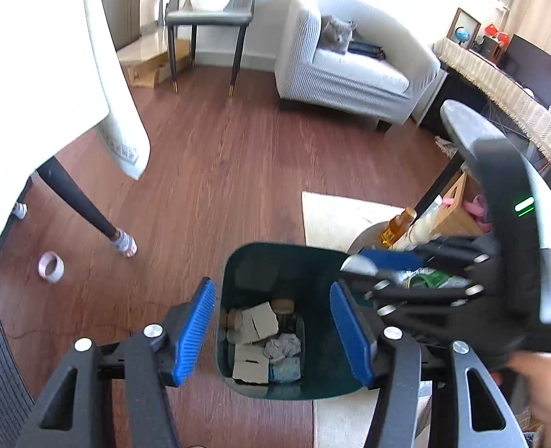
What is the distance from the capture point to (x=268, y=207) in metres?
0.77

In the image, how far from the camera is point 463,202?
12.61 inches

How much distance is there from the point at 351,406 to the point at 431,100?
172.1cm

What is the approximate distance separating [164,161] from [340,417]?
3.133 ft

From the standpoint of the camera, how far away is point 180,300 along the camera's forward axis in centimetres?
55.9

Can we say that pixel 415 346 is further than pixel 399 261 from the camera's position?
No

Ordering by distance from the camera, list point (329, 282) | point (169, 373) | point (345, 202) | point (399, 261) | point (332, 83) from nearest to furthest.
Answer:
point (169, 373) < point (399, 261) < point (329, 282) < point (345, 202) < point (332, 83)

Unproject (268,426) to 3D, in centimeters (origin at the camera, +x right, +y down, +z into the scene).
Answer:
(-1.4, 45.9, 42.3)

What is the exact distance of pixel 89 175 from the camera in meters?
0.71

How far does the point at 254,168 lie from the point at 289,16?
2.409 ft

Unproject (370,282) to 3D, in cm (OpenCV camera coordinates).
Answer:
(6.6, 4.1, 16.1)

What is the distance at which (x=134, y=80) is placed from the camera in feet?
3.63

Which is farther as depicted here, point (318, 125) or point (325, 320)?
point (318, 125)

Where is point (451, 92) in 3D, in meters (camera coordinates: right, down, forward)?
(1.175, -0.861, 1.159)

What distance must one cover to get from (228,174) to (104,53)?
625mm

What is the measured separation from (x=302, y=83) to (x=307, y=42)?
0.637 ft

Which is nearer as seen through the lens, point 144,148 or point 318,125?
point 144,148

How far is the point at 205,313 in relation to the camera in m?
0.11

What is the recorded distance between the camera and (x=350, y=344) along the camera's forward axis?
8.5cm

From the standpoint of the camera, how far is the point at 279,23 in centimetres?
113.6

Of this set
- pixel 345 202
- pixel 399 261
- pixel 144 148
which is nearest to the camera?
pixel 399 261

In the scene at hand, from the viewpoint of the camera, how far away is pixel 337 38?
2.456 feet

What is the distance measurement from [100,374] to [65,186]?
423 mm
